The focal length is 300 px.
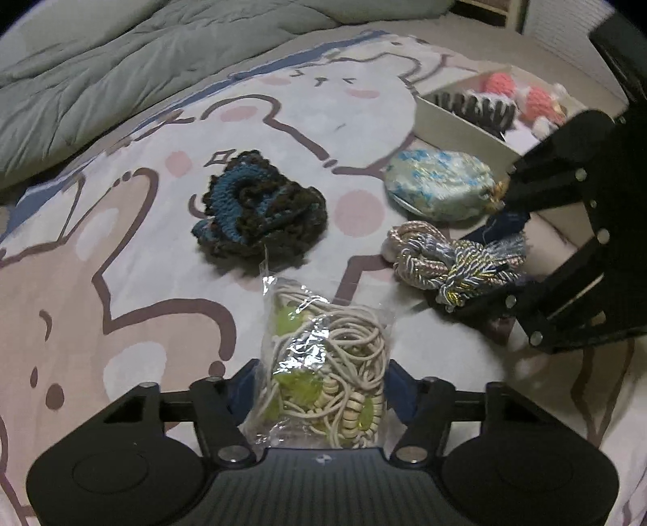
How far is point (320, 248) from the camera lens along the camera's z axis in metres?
0.215

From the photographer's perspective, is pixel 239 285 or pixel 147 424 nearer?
pixel 147 424

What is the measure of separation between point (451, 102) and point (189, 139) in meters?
0.293

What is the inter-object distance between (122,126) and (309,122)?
36.5cm

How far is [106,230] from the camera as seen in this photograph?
24.3cm

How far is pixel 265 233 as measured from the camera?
187mm

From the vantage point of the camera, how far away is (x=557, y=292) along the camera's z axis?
4.35 inches

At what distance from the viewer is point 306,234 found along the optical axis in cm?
20.1

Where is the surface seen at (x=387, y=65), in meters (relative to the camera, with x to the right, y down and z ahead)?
(0.108, -0.381, 0.386)

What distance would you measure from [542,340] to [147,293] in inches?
10.27

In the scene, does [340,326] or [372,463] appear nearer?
[372,463]

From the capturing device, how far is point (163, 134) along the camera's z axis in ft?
0.980

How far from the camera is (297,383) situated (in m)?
0.127

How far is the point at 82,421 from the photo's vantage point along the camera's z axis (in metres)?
0.158

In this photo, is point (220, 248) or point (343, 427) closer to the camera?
point (343, 427)

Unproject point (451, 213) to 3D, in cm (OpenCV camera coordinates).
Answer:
(9.8, -6.2, 20.8)

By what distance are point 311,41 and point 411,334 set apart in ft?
2.189

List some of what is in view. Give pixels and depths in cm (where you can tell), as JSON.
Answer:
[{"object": "pale blue floral pouch", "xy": [438, 184], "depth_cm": 20.7}, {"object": "grey duvet", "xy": [121, 60]}, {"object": "white box", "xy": [455, 121], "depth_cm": 23.3}]
